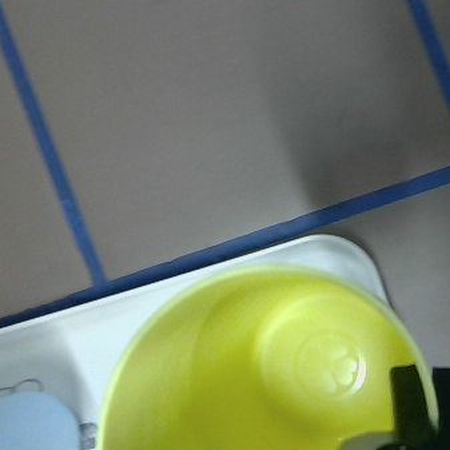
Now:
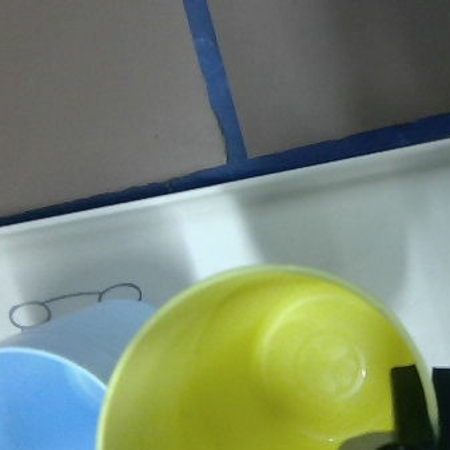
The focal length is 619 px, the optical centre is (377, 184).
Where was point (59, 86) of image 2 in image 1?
out of view
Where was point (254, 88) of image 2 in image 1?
[106, 232]
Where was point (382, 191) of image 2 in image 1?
hidden
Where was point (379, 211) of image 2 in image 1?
hidden
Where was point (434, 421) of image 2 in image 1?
on the gripper
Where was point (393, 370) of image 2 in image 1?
on the gripper
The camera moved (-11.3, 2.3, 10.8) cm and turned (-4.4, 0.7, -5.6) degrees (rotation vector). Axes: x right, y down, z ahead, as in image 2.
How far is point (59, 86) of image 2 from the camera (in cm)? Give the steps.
Same point in image 1: out of view, so can't triangulate
Depth ≈ 25.0 cm
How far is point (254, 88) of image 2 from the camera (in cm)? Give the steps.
Same point in image 1: (106, 232)
Lens distortion: small
With the camera's turn undone = (106, 232) rotated by (4.4, -0.7, 5.6) degrees = (96, 157)
Shift in x = 96 - 254 = -158 px
Pixels from centre = 96 - 377 = -281 px
Depth = (focal length × move right - pixels from centre × move ahead) / shift = (619 × (-11.3) - (-281) × 10.8) / (-158) = (-6994.7 - (-3034.8)) / (-158) = -3959.9 / (-158) = 25.1 cm
